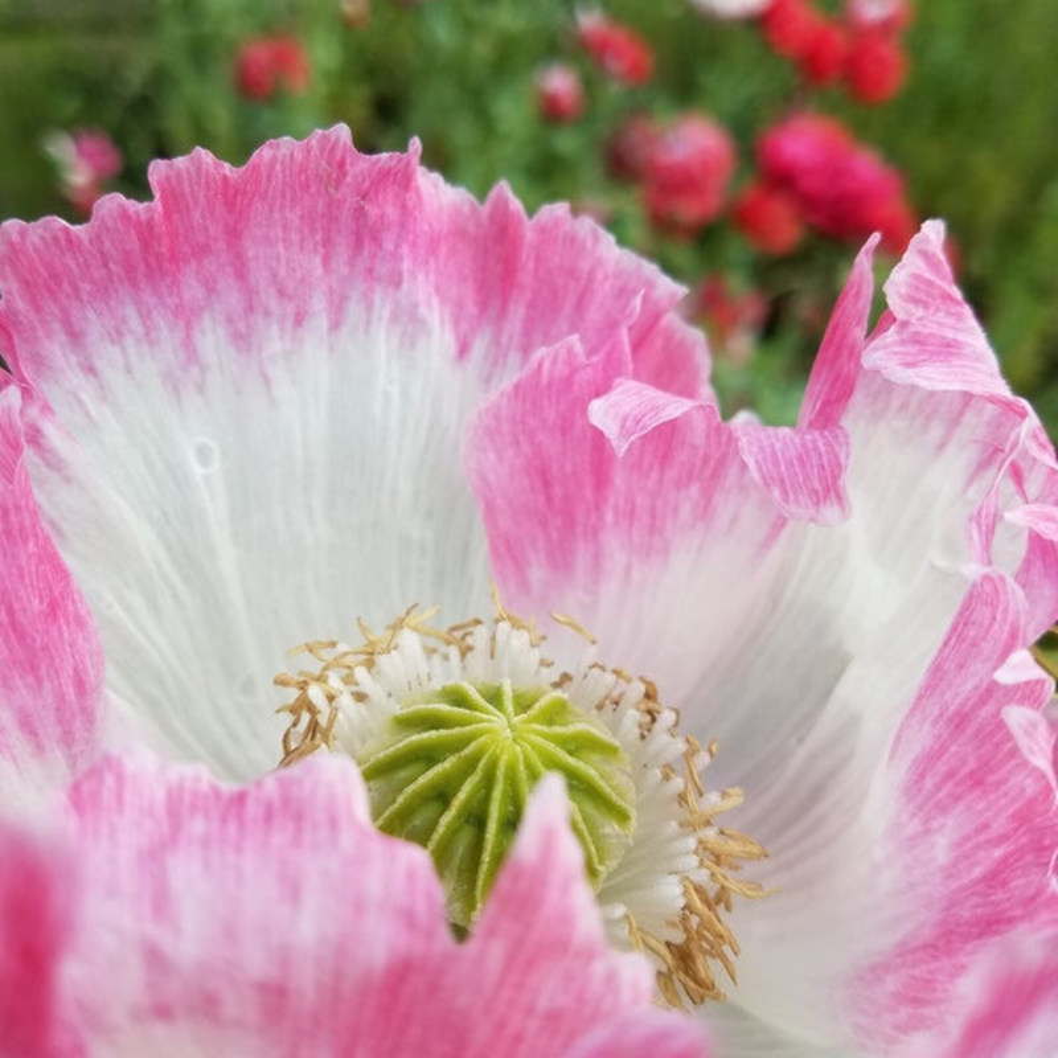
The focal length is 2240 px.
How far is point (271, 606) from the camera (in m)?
0.16
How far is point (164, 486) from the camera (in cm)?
15.3
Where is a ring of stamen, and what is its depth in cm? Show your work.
Position in the image: (660, 770)
Edges: (307, 643), (751, 897)
Span in pixels = sqrt((751 - 307)**2 + (897 - 643)**2) = 512 px
Actual span ~ 3.5 cm
Depth = focal length * actual span / span in pixels = 2240 * 3.5 / 512 = 15.3 cm
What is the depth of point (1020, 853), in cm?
13.2
